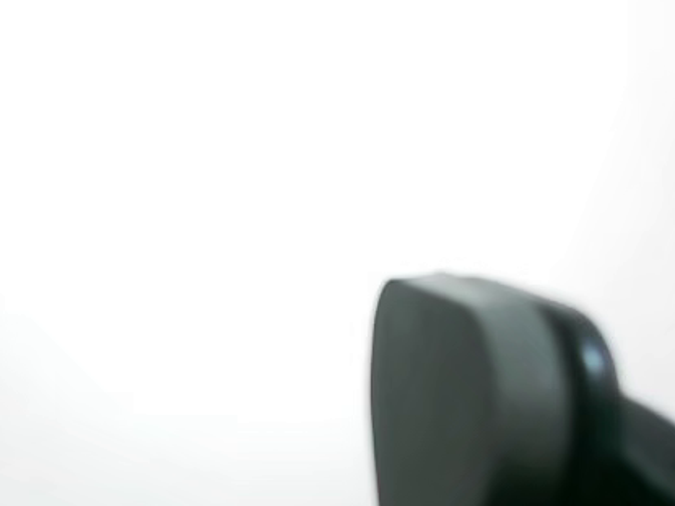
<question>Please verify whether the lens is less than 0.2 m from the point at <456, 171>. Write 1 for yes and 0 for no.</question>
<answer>0</answer>
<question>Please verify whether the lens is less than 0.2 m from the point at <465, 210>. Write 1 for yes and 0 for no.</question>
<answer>0</answer>
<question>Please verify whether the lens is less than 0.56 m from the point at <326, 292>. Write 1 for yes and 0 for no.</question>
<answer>1</answer>
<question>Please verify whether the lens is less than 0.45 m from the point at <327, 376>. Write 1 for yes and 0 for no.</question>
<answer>1</answer>
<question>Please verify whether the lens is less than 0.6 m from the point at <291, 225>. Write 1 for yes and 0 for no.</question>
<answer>1</answer>
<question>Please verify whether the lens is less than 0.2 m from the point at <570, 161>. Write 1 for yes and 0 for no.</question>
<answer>0</answer>
